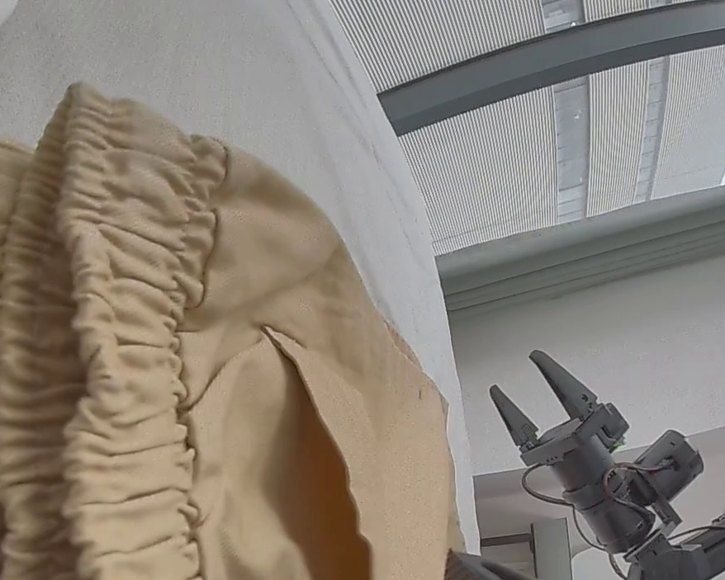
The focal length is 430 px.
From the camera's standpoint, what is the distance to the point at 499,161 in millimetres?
1545

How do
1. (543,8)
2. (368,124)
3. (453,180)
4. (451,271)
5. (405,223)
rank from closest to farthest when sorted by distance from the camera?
(368,124), (405,223), (543,8), (453,180), (451,271)

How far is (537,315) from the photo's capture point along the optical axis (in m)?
2.068

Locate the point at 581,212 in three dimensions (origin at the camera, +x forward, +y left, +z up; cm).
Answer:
(178.7, -92.4, 33.2)

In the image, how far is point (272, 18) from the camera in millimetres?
321

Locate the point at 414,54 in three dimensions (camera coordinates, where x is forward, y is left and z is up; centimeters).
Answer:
(129.8, -18.8, 73.0)

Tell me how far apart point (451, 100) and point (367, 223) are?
108.0cm

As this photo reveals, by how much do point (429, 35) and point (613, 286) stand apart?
143.6 centimetres

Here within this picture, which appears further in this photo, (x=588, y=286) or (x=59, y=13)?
(x=588, y=286)

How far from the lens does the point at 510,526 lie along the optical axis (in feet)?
6.940

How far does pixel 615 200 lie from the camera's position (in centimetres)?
174.0

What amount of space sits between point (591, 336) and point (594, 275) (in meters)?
0.273

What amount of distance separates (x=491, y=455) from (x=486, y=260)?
0.847 metres

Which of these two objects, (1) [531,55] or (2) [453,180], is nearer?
(1) [531,55]

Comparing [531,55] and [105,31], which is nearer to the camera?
[105,31]

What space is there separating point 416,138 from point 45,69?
4.762 feet

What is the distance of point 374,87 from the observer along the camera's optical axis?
137.1 cm

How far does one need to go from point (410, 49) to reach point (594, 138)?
0.719 meters

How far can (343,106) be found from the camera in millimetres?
478

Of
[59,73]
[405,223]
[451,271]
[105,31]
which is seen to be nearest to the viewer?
[59,73]

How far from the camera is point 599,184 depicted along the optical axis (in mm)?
1663

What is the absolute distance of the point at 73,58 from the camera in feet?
0.330

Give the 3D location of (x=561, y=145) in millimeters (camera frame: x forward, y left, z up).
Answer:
(1505, -716, 511)
